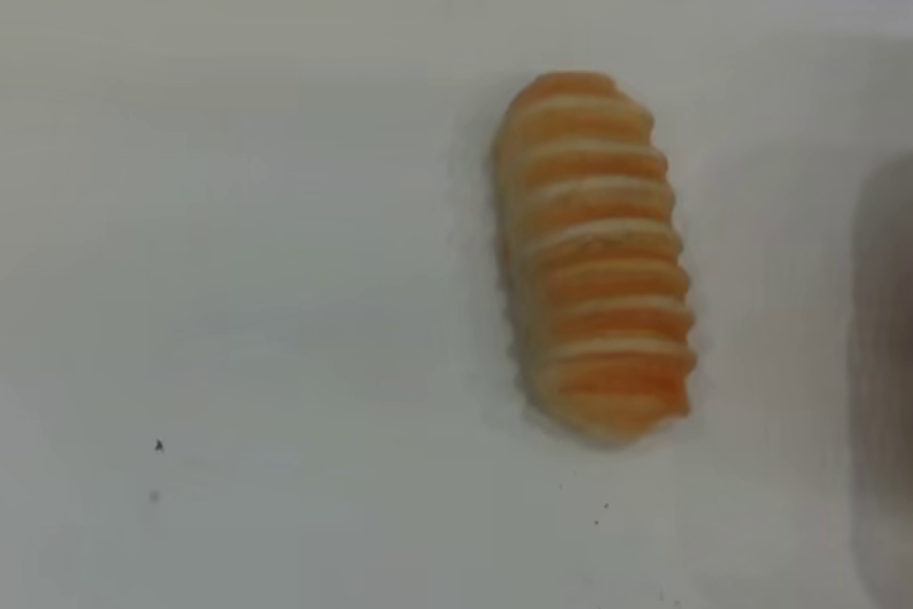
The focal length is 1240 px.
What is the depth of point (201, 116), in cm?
51.1
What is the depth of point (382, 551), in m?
0.454
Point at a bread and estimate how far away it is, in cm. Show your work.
Location: (593, 252)
Edge pixels: (504, 272), (680, 242)
Apparent size = √((680 − 504)² + (272 − 242)²) = 179 px
Actual size ≈ 6.5 cm
Depth = focal length × actual size ÷ apparent size = 1240 × 6.5 ÷ 179 = 45.0 cm
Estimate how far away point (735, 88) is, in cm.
51.8
